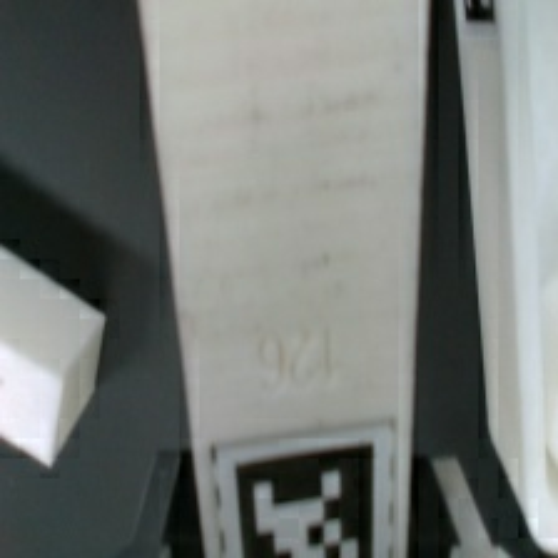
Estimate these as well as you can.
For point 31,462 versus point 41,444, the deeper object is point 31,462.
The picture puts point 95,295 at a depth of 0.15 m.
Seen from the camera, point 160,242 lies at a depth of 0.15 m.
